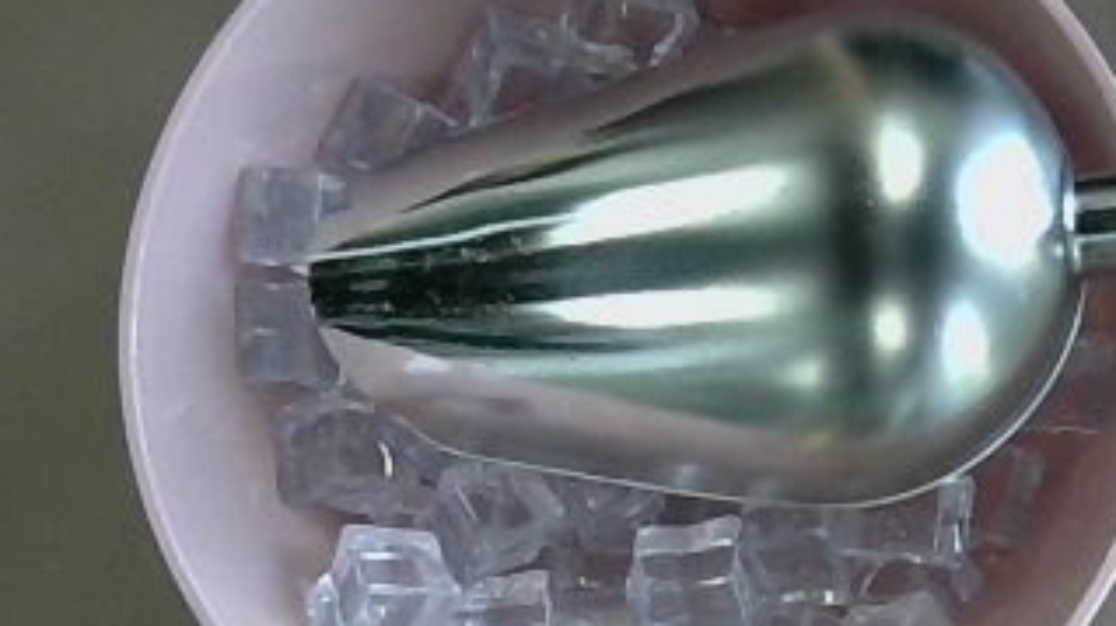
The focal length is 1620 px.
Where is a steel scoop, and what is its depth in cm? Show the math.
Pixel: (792, 281)
Edges: (921, 26), (1045, 386)
Apparent size = sqrt((1045 - 921)^2 + (386 - 26)^2) = 381 px
Actual size: about 6.9 cm
Distance = focal length * actual size / apparent size = 1620 * 6.9 / 381 = 29.3 cm
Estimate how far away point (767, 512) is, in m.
0.336
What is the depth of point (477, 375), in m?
0.316
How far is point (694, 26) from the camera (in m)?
0.349
